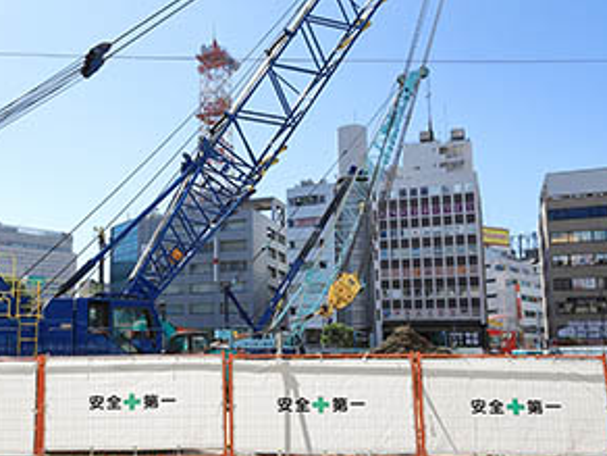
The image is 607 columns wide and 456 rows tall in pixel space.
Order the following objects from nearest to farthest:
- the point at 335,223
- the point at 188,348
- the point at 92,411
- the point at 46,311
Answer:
the point at 92,411 → the point at 46,311 → the point at 188,348 → the point at 335,223

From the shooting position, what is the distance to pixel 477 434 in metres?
9.01

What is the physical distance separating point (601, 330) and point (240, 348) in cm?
5396

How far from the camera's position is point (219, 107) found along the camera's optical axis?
180ft

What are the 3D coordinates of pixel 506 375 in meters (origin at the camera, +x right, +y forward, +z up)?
(2.37, 9.20, -1.75)

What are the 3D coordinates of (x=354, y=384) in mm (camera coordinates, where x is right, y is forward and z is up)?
(571, 8950, -1867)

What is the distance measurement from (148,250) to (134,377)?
20005 mm

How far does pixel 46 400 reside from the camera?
8.28 m

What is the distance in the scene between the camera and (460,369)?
913 cm

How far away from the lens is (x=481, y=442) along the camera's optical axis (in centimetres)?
900

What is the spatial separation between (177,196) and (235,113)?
4182mm

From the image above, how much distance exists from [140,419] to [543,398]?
15.8 feet

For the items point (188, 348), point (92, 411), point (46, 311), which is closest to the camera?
point (92, 411)

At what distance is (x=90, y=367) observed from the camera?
8.44 metres

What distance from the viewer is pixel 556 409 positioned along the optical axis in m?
9.17

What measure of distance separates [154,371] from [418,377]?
3.19m

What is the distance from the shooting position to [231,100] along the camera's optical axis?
1161 inches

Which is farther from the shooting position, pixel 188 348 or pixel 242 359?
pixel 188 348

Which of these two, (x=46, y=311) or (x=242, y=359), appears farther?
(x=46, y=311)

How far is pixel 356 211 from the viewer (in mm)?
69456

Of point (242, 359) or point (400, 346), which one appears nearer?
point (242, 359)

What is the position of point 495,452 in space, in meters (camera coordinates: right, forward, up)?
(2.19, 9.00, -2.61)

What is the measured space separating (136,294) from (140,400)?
1995 centimetres
